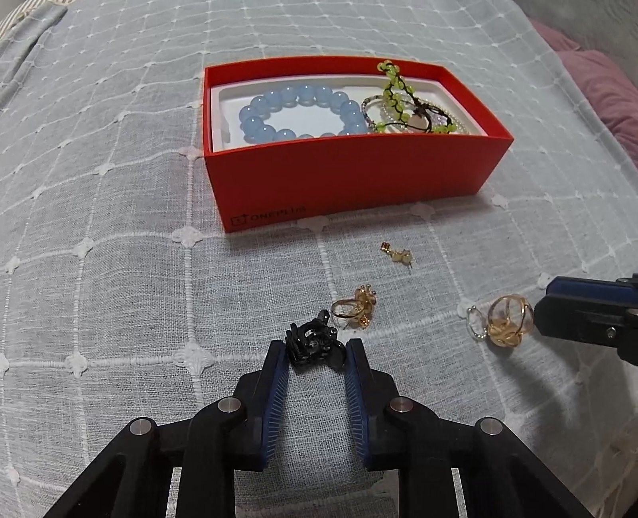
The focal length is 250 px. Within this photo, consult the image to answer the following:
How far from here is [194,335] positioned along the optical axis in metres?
0.125

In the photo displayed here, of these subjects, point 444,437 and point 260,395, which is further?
point 260,395

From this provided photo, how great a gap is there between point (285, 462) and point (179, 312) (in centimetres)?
8.5

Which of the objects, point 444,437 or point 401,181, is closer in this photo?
point 444,437

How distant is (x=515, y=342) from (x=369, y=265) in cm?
9.5

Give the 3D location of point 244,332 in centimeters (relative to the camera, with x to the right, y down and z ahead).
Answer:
(-3.5, 3.0, 13.0)

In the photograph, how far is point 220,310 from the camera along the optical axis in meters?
0.133

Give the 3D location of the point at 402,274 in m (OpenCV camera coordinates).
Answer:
(0.045, 0.004, 0.154)

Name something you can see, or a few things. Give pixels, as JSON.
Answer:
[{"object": "pink cushion", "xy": [602, 84]}]

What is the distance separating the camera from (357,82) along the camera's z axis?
17.3 cm

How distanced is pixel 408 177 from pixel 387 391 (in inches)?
4.69

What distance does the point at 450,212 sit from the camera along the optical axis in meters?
0.180

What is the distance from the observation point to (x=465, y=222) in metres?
0.177

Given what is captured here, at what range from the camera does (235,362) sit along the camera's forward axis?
0.121m

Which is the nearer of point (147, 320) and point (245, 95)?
point (147, 320)

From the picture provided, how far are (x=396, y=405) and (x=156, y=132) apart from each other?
24.1 cm

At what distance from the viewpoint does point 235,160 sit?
0.115 m

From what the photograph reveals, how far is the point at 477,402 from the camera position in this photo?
0.121 meters
